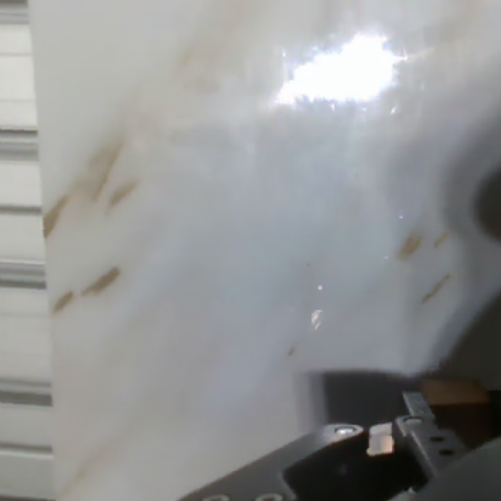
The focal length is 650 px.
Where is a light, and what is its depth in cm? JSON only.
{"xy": [349, 73], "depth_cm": 20.7}
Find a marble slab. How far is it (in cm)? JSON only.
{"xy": [282, 135], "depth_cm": 21.2}
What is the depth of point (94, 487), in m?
0.243
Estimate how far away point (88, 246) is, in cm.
22.6
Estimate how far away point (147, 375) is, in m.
0.232
